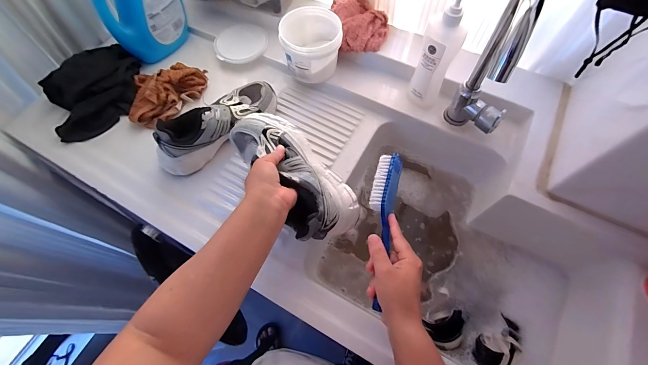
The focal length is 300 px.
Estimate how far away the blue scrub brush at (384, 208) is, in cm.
44.0
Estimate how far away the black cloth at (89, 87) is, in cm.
62.3
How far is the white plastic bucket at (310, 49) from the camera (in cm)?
63.3
